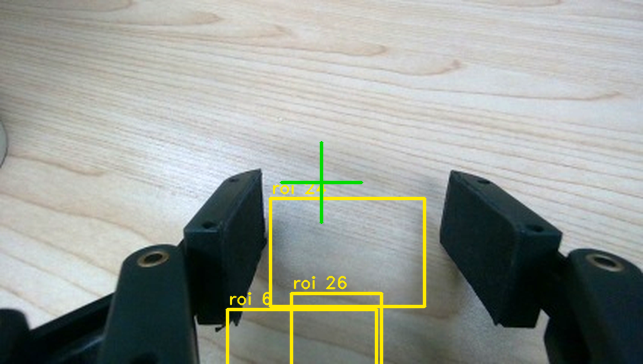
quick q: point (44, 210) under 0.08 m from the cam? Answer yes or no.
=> No.
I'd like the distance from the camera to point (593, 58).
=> 0.147 m.
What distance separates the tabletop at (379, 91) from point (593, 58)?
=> 0.100 m.
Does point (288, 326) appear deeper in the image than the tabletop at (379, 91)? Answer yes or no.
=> No.
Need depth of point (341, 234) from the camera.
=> 0.107 m.
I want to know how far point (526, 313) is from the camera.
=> 0.067 m.
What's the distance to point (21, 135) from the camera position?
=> 0.129 m.
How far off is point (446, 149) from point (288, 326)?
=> 0.083 m.
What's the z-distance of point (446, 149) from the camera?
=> 0.124 m.
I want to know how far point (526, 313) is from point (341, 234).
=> 0.055 m.
